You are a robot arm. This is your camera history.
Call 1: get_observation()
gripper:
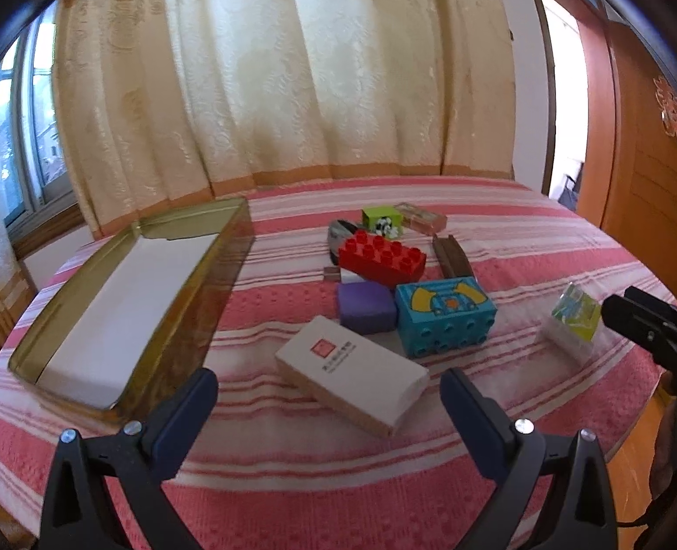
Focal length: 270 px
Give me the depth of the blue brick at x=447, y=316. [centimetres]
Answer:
The blue brick at x=447, y=316 sits 15.2 centimetres from the camera.
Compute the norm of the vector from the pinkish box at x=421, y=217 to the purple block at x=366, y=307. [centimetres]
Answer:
Measured in 3D, the distance from the pinkish box at x=421, y=217 to the purple block at x=366, y=307 is 18.7 centimetres.
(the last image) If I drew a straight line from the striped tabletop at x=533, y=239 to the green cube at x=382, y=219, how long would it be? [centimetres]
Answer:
The straight-line distance between the striped tabletop at x=533, y=239 and the green cube at x=382, y=219 is 23.1 centimetres.
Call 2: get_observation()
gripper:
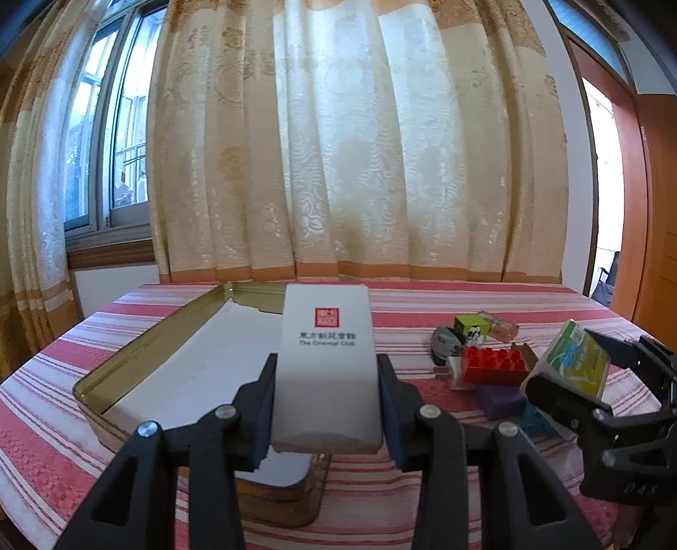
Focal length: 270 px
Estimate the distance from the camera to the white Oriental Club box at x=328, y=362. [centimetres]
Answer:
The white Oriental Club box at x=328, y=362 appears at a camera distance of 10.1 centimetres.
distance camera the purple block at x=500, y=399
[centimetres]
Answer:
The camera sees the purple block at x=500, y=399 at a depth of 17.9 centimetres.
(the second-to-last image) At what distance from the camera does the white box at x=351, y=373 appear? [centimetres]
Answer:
The white box at x=351, y=373 lies at roughly 13.0 centimetres from the camera.
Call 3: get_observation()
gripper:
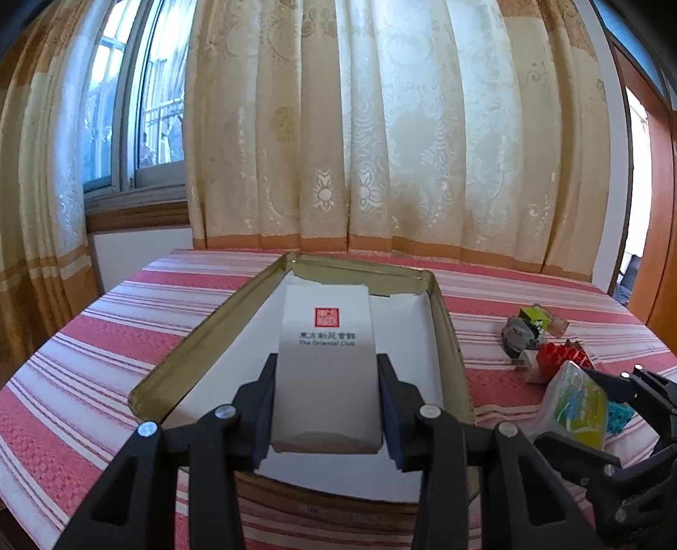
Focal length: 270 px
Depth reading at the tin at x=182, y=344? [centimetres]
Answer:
The z-distance from the camera to the tin at x=182, y=344 is 16.2 centimetres.
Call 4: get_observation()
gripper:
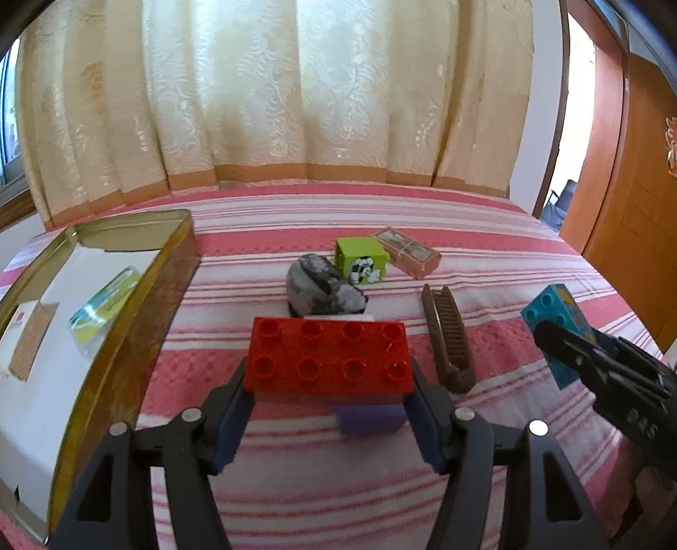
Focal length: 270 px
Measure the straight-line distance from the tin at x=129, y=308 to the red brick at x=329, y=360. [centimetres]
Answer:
The tin at x=129, y=308 and the red brick at x=329, y=360 are 12.4 centimetres apart.
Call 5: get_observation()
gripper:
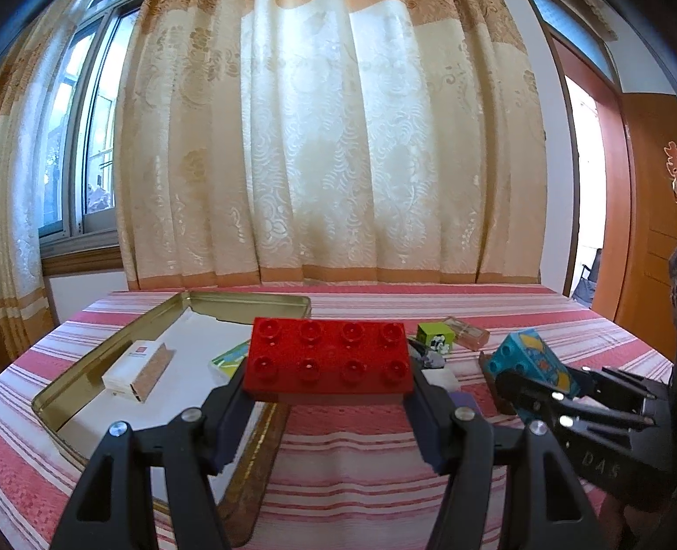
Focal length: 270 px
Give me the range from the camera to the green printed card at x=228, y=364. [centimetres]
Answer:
The estimated depth of the green printed card at x=228, y=364 from the camera is 21.7 centimetres.
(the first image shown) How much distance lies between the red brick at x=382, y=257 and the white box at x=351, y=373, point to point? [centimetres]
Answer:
The red brick at x=382, y=257 and the white box at x=351, y=373 are 9.2 centimetres apart.
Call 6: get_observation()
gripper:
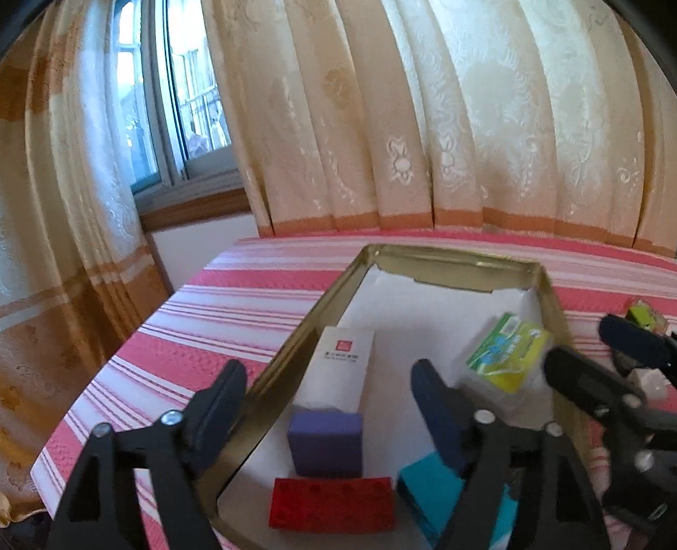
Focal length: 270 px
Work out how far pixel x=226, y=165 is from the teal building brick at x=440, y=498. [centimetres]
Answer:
The actual distance between pixel x=226, y=165 and the teal building brick at x=440, y=498 is close to 75.9 centimetres.
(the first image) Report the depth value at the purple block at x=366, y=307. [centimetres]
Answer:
The z-distance from the camera to the purple block at x=366, y=307 is 18.0 centimetres.
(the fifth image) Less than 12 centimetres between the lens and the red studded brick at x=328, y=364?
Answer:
yep
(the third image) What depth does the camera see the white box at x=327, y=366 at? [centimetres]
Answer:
The white box at x=327, y=366 is at a depth of 10.0 centimetres.
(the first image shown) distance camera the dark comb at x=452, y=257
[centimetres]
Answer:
The camera depth at the dark comb at x=452, y=257 is 24.1 centimetres.
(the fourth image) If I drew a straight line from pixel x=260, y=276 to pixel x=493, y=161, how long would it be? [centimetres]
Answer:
From pixel x=260, y=276 to pixel x=493, y=161 it is 57.7 centimetres.
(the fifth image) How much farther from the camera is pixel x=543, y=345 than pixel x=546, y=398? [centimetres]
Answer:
The additional distance from the camera to pixel x=543, y=345, beyond pixel x=546, y=398, is 4.2 centimetres.
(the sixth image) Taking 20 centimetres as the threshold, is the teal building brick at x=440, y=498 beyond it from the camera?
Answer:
nope
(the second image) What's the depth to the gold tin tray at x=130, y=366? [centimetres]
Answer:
In camera coordinates, the gold tin tray at x=130, y=366 has a depth of 18.4 centimetres.
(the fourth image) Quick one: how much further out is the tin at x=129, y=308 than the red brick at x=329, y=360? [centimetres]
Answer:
The range offset of the tin at x=129, y=308 beyond the red brick at x=329, y=360 is 2.9 centimetres.
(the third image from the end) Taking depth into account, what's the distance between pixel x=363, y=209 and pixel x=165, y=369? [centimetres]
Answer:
Between pixel x=363, y=209 and pixel x=165, y=369, the distance is 32.0 centimetres.
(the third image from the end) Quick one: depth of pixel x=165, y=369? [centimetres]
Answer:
The camera's distance to pixel x=165, y=369 comes out to 14.5 centimetres.
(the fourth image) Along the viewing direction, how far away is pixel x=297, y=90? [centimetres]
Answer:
The camera sees pixel x=297, y=90 at a depth of 34.1 centimetres.
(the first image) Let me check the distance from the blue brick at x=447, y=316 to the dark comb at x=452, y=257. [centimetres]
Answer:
distance from the blue brick at x=447, y=316 to the dark comb at x=452, y=257 is roughly 10.7 centimetres
